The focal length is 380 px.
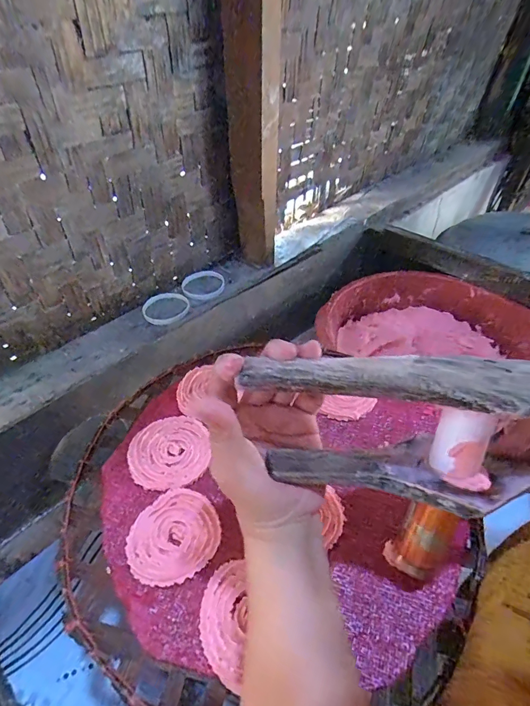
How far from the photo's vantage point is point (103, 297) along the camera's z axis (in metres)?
0.68

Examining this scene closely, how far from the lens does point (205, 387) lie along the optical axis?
0.46 metres

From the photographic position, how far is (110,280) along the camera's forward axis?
0.67 metres

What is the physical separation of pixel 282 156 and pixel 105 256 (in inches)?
16.86

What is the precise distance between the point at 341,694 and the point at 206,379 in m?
0.32

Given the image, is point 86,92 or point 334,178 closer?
point 86,92

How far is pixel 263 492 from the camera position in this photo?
227 millimetres

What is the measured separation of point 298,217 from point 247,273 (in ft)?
0.91

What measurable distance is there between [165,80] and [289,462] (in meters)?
0.58

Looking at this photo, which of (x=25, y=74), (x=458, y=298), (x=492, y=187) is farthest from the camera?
(x=492, y=187)

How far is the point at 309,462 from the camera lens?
0.25 metres

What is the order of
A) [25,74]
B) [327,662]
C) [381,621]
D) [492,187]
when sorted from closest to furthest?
[327,662]
[381,621]
[25,74]
[492,187]

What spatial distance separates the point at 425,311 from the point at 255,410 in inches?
23.50

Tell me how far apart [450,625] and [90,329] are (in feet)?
2.17

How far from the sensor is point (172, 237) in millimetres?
716

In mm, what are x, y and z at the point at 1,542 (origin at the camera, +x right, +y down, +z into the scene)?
(-370, 266, 533)

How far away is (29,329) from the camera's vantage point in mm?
614

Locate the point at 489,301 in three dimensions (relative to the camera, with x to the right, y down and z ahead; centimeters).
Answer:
(40.3, -9.3, 68.1)

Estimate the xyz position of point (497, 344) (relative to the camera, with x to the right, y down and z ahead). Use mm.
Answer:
(410, -15, 669)

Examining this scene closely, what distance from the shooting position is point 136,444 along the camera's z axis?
39.7 centimetres

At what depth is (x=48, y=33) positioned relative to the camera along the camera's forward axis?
0.43 meters

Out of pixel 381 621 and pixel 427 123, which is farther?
pixel 427 123

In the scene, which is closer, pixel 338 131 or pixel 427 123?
pixel 338 131
